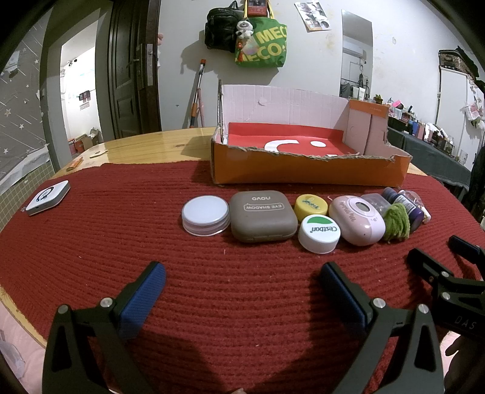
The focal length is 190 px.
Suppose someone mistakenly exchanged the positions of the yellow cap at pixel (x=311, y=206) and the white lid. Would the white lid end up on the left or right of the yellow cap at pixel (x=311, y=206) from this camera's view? right
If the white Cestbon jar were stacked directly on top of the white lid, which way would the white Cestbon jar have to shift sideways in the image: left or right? left
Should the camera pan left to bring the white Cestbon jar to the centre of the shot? no
